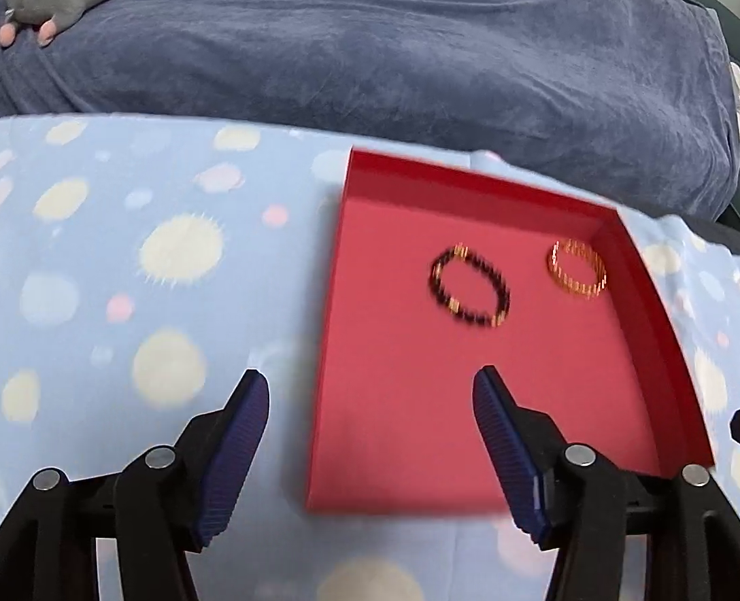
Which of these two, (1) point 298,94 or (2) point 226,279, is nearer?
(2) point 226,279

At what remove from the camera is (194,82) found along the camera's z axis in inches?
26.55

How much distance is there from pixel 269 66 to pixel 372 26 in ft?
0.81

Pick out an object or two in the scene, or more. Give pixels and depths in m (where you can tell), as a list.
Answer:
- dark beaded bracelet (470,285)
- gold bracelet (579,268)
- spotted cloth (62,299): 0.227 m
- red tray (361,367): 0.245 m

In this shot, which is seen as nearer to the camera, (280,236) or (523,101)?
(280,236)

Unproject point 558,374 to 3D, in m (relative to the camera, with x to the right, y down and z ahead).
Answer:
(0.130, 0.053, 0.267)

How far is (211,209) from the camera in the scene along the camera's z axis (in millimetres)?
302

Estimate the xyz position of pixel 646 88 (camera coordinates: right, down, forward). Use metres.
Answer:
(0.804, -0.589, 0.896)

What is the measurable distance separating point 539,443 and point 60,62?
1.01 m

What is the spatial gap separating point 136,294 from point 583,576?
0.902 feet

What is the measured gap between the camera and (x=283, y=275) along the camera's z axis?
0.28 m

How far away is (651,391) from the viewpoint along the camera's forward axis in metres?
0.26

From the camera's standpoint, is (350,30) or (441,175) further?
(350,30)

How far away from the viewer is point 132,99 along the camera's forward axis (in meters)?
0.67

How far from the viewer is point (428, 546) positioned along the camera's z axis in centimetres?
18.8

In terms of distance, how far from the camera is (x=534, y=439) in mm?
84

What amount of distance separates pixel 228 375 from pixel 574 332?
0.804ft

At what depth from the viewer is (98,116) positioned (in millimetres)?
356
